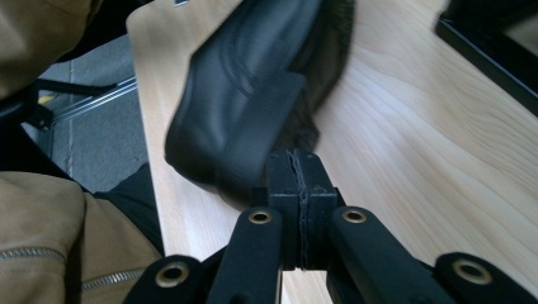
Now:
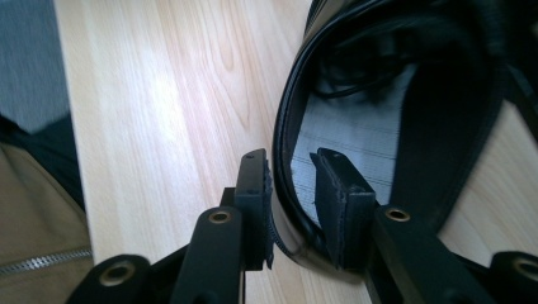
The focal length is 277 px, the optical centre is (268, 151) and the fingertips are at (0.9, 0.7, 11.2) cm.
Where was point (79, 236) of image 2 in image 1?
[149, 257]
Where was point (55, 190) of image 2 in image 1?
[129, 224]
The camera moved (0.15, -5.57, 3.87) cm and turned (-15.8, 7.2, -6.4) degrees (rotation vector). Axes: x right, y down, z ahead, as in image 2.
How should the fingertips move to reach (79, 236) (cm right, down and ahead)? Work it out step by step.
In image 1: (149, 257)
Lens distortion: small
Corrected for the turn = (149, 257) rotated by (15.8, -7.2, 6.4) degrees = (107, 164)
Shift in y = 164 - 236 = -72 px
Pixels from centre = 164 - 151 = 13 px
Depth = (focal length * move down - pixels from centre * move ahead) / shift = (277 * (-5.57) - 13 * 3.87) / (-72) = (-1542.89 - 50.31) / (-72) = -1593.2 / (-72) = 22.1 cm
Right of the camera ≈ -15.3 cm
Down from the camera ≈ 6.8 cm
From the fingertips = (right, down, depth) - fingertips = (-15.3, 6.8, 22.1) - (0.9, 0.7, 11.2) = (-16.2, 6.1, 10.9) cm
Between the fingers? no
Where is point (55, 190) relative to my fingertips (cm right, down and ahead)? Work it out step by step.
In image 1: (129, 224)
Lens distortion: small
Corrected for the turn = (129, 224) rotated by (15.8, -7.2, 6.4) degrees = (83, 130)
Shift in y = 130 - 190 = -60 px
Pixels from centre = 130 - 151 = -21 px
Depth = (focal length * move down - pixels from centre * move ahead) / shift = (277 * (-5.57) - (-21) * 3.87) / (-60) = (-1542.89 - (-81.27)) / (-60) = -1461.62 / (-60) = 24.4 cm
Right of the camera ≈ -19.0 cm
Down from the camera ≈ 3.5 cm
From the fingertips = (right, down, depth) - fingertips = (-19.0, 3.5, 24.4) - (0.9, 0.7, 11.2) = (-19.9, 2.8, 13.2) cm
Between the fingers? no
